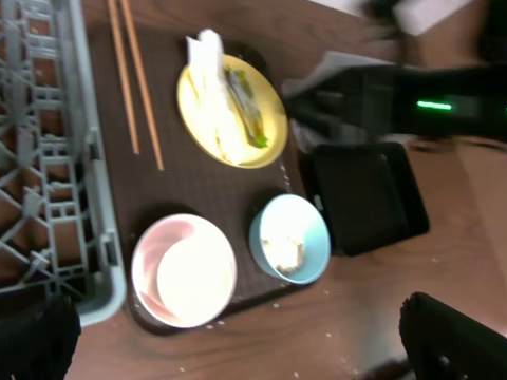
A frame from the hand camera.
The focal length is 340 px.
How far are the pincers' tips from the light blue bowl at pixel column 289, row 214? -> approx. 0.415 m
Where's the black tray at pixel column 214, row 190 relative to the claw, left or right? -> left
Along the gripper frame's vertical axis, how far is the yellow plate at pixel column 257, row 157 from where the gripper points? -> down by 0.112 m
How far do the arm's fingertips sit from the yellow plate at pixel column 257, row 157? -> approx. 0.433 m
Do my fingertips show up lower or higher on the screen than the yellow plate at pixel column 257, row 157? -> lower
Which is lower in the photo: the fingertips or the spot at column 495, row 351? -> the spot at column 495, row 351
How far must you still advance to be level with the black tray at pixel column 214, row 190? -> approx. 0.351 m
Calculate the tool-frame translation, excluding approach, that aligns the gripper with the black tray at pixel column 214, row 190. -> left by 0.027 m and down by 0.135 m
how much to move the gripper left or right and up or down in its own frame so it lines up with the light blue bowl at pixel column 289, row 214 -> right by 0.080 m and down by 0.180 m
